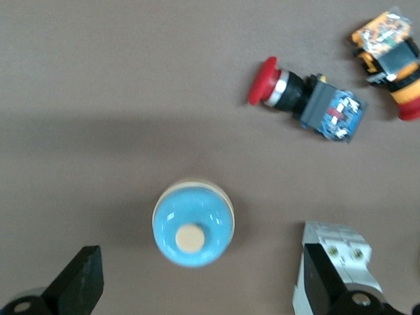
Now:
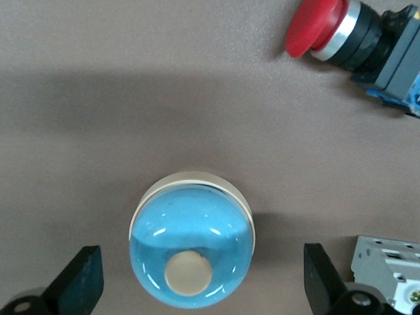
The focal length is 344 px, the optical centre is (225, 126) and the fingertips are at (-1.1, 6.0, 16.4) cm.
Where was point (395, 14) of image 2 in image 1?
[314, 77]
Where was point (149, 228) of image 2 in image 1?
[165, 212]
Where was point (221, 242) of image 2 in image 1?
[211, 220]
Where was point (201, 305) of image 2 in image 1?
[199, 261]
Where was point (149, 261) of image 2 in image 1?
[165, 232]
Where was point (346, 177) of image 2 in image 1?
[293, 179]
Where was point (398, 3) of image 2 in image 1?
[321, 68]
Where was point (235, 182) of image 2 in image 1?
[221, 185]
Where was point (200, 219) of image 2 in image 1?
[198, 206]
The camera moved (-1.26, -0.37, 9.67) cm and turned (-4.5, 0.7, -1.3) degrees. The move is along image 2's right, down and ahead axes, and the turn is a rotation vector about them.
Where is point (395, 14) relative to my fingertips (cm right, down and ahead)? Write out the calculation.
Match in image 1: (314, 77)
Lens distortion: small
With the camera's turn undone = (314, 77) rotated by (4.5, -0.7, 1.3) degrees = (312, 51)
Disparity in x = 312 - 395 = -83 px
Pixels from centre = 312 - 225 = 87 px
Depth = (focal length × move right - pixels from centre × move ahead) / disparity = (344 × (-1.26) - 87 × 9.67) / (-83) = (-433.44 - 841.29) / (-83) = -1274.73 / (-83) = 15.4 cm
Right of the camera = (x - centre x) × depth / focal length = (395 - 225) × 15.4 / 344 = 7.6 cm
Down from the camera = (y - centre y) × depth / focal length = (14 - 126) × 15.4 / 344 = -5.0 cm
From the fingertips = (right, down, depth) - fingertips = (7.6, -5.0, 15.4) - (-1.1, 6.0, 16.4) = (8.7, -11.0, -1.0) cm
Is that point where the fingertips would close? no
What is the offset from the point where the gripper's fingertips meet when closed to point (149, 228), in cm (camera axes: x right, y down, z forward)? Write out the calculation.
Match in image 1: (165, 212)
Lens distortion: small
With the camera's turn undone = (165, 212) rotated by (4.5, -0.7, 1.3) degrees = (160, 183)
Disparity in y = 183 - 228 = -45 px
Pixels from centre = 183 - 126 = 57 px
Depth = (focal length × move down - pixels from centre × move ahead) / disparity = (344 × (-0.37) - 57 × 9.67) / (-45) = (-127.28 - 551.19) / (-45) = -678.47 / (-45) = 15.1 cm
Right of the camera = (x - centre x) × depth / focal length = (149 - 225) × 15.1 / 344 = -3.3 cm
Down from the camera = (y - centre y) × depth / focal length = (228 - 126) × 15.1 / 344 = 4.5 cm
From the fingertips = (right, down, depth) - fingertips = (-3.3, 4.5, 15.1) - (-1.1, 6.0, 16.4) = (-2.2, -1.5, -1.3) cm
Is that point where the fingertips would close? maybe
